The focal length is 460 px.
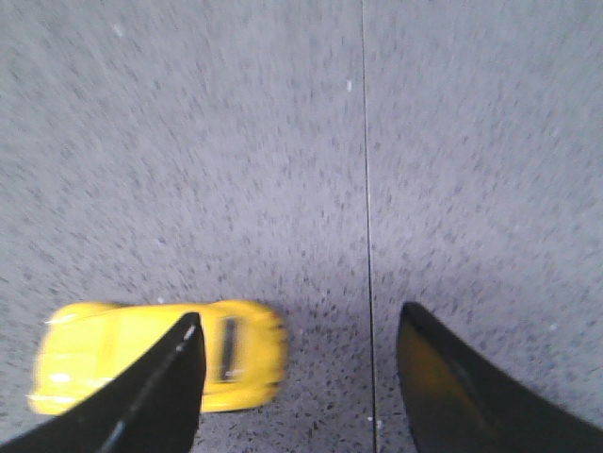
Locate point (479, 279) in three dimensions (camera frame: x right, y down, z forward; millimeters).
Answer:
(92, 33, 237)

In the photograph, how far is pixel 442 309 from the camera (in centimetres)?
23.1

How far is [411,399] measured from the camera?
0.343 ft

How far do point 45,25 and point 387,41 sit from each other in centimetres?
22.1

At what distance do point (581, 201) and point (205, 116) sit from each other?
0.711 feet

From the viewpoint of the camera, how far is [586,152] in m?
0.269

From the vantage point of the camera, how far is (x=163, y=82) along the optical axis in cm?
28.5

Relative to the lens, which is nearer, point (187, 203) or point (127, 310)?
point (127, 310)

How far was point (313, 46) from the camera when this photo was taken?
298 mm

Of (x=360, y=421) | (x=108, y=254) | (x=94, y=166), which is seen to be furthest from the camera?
(x=94, y=166)

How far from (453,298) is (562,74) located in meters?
0.167

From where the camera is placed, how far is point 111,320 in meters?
0.211

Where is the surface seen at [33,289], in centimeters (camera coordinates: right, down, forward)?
(-13.2, 3.7, 23.2)

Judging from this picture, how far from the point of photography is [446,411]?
0.273 feet

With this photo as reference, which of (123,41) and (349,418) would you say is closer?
(349,418)

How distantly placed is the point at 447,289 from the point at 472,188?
0.061 meters

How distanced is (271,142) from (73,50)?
142 millimetres

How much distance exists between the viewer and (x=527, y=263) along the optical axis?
0.790 ft

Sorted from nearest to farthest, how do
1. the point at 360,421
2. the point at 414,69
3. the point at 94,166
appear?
the point at 360,421 < the point at 94,166 < the point at 414,69

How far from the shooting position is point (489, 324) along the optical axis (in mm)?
228

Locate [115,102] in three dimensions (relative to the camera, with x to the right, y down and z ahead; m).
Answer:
(-0.109, -0.067, 0.279)

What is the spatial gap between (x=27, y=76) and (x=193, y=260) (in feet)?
0.529
